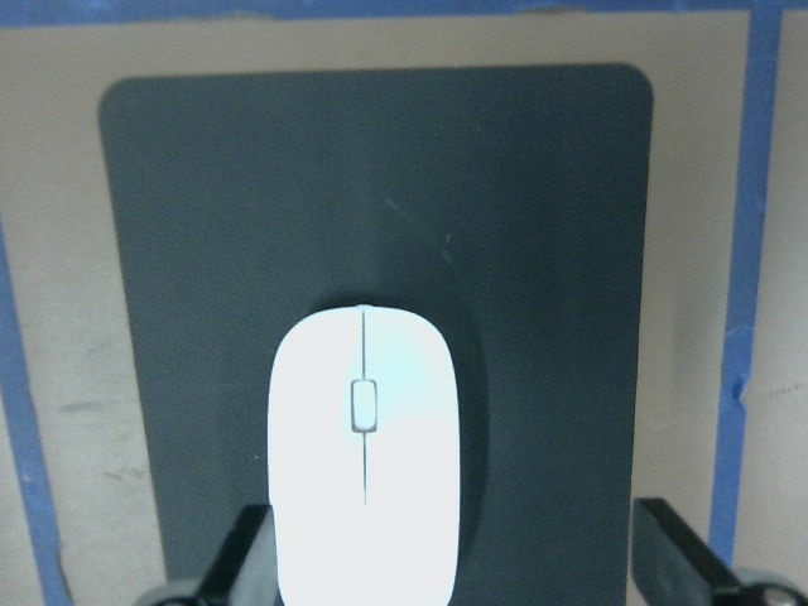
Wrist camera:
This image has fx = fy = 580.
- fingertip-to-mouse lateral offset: 1.0 inches to the left
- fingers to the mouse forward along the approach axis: 0.5 inches
